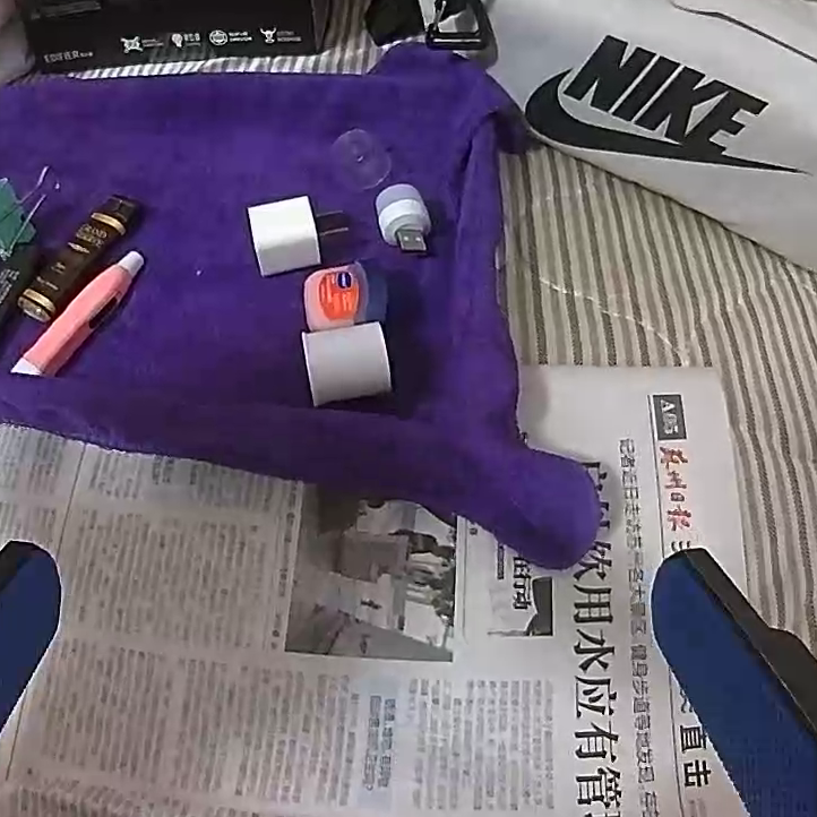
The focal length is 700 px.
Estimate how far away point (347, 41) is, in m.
0.45
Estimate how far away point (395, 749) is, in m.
0.21
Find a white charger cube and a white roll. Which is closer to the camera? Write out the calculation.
White charger cube: pixel (287, 235), depth ≈ 30.6 cm
White roll: pixel (347, 362), depth ≈ 26.6 cm
Compare the depths: 26.6 < 30.6
Answer: white roll
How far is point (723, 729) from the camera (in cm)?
7.6
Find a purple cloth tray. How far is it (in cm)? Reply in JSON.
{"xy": [174, 136], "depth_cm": 38.2}
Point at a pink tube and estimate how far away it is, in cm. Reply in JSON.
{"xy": [79, 312], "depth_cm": 30.6}
